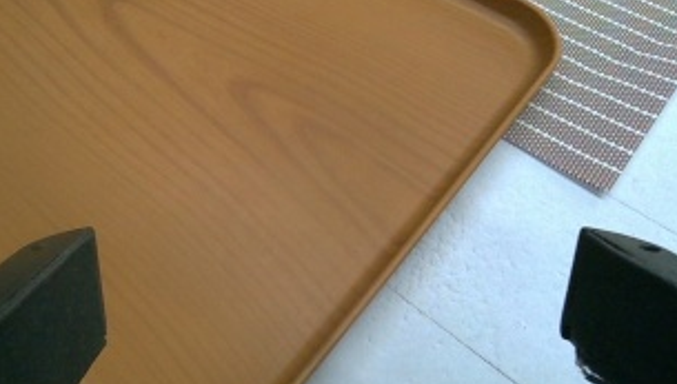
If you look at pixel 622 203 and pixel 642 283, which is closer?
pixel 642 283

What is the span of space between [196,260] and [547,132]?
16.3 cm

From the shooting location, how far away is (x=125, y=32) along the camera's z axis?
24.3 cm

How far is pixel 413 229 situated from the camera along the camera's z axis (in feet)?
0.64

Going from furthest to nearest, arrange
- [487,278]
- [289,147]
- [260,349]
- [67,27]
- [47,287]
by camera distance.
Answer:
[67,27] → [289,147] → [487,278] → [260,349] → [47,287]

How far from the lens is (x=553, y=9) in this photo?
10.57 inches

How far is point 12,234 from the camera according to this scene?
0.18 m

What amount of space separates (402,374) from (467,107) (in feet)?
0.40

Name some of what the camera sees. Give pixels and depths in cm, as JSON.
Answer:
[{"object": "mat", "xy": [604, 74], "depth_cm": 24.8}]

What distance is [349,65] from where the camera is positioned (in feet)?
0.78

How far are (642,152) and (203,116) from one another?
0.20m

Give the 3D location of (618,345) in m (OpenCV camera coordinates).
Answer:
(0.047, 0.026, 0.085)

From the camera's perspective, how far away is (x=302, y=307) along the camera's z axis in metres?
0.18

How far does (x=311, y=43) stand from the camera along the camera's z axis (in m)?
0.24

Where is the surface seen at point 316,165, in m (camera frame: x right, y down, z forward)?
(-0.010, -0.011, 0.208)

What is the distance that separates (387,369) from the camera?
0.17 meters

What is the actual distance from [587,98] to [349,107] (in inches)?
4.37

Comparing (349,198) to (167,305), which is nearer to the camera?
(167,305)
